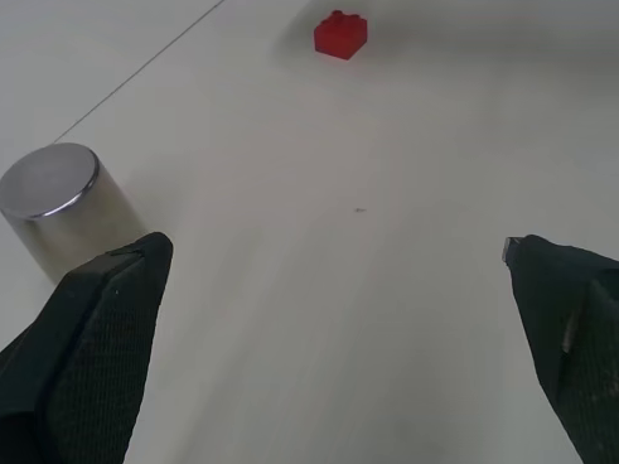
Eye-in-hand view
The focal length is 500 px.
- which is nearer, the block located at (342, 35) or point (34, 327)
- It's point (34, 327).
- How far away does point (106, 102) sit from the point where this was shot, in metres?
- Estimated at 0.356 metres.
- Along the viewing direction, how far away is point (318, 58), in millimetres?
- Roughly 366 millimetres from the viewpoint.
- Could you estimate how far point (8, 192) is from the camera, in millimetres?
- It's about 206 millimetres away.
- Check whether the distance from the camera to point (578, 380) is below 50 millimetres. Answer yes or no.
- No.
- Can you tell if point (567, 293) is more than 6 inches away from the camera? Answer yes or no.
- No.
